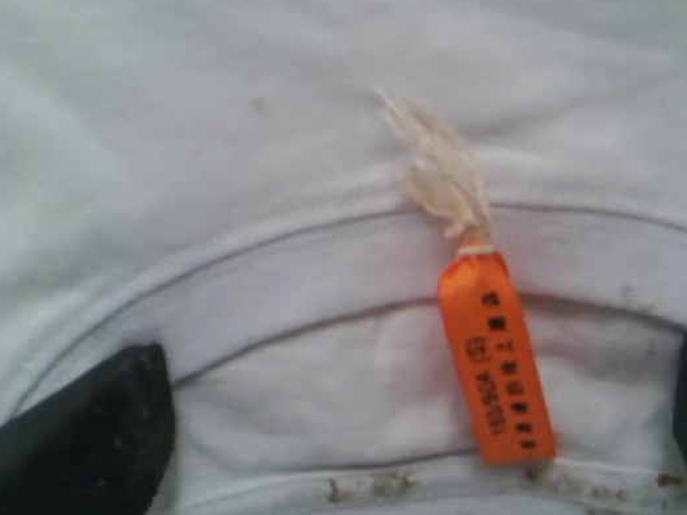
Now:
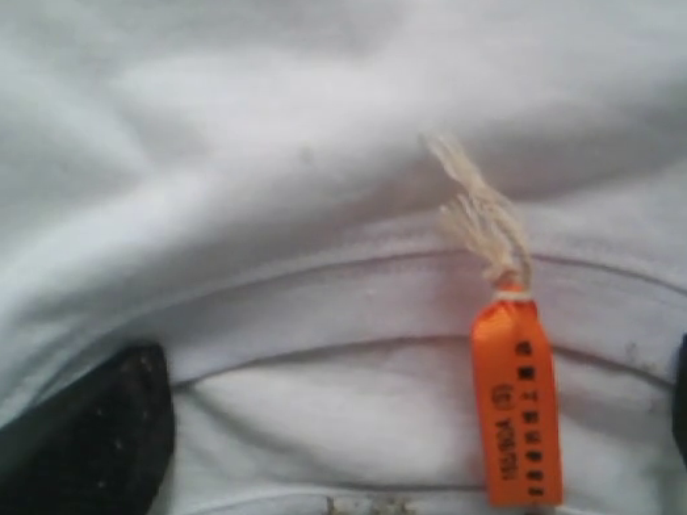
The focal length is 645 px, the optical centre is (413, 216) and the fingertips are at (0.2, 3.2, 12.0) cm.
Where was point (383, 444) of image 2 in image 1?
[380, 418]
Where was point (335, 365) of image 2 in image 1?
[327, 339]
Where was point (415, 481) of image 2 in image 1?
[416, 453]
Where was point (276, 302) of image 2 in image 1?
[257, 276]
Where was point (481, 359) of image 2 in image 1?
[450, 315]
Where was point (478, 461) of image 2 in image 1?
[469, 421]
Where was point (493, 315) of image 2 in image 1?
[456, 271]
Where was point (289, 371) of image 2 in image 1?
[283, 349]
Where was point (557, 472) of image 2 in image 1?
[546, 422]
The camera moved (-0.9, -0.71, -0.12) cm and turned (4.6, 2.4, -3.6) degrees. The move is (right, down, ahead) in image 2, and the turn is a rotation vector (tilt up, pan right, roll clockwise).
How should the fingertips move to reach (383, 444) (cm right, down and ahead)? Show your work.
Match in image 1: (380, 418)
Lens distortion: small
With the camera's turn undone = (380, 418) rotated by (-4.6, -2.4, 3.6) degrees = (337, 474)
Parallax in x = 337 - 383 = -46 px
Pixels from centre = 337 - 413 = -76 px
Depth = (focal length · move right - pixels from centre · move ahead) / parallax = (645 · (-0.9) - (-76) · (-0.12)) / (-46) = (-580.5 - 9.12) / (-46) = -589.62 / (-46) = 12.8 cm
Right of the camera = (x - centre x) · depth / focal length = (383 - 413) · 12.8 / 645 = -0.6 cm
Down from the camera = (y - centre y) · depth / focal length = (444 - 216) · 12.8 / 645 = 4.5 cm
Offset = (right, down, depth) - fingertips = (-0.6, 4.5, 12.8) - (0.2, 3.2, 12.0) = (-0.8, 1.3, 0.8) cm
Would closing now pinch that exact spot? maybe
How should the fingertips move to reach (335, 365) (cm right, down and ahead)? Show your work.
Match in image 1: (327, 339)
Lens distortion: small
With the camera's turn undone = (327, 339) rotated by (-4.6, -2.4, 3.6) degrees = (288, 388)
Parallax in x = 288 - 335 = -47 px
Pixels from centre = 288 - 413 = -125 px
Depth = (focal length · move right - pixels from centre · move ahead) / parallax = (645 · (-0.9) - (-125) · (-0.12)) / (-47) = (-580.5 - 15) / (-47) = -595.5 / (-47) = 12.7 cm
Right of the camera = (x - centre x) · depth / focal length = (335 - 413) · 12.7 / 645 = -1.5 cm
Down from the camera = (y - centre y) · depth / focal length = (365 - 216) · 12.7 / 645 = 2.9 cm
Offset = (right, down, depth) - fingertips = (-1.5, 2.9, 12.7) - (0.2, 3.2, 12.0) = (-1.7, -0.3, 0.7) cm
Would closing now pinch that exact spot? maybe
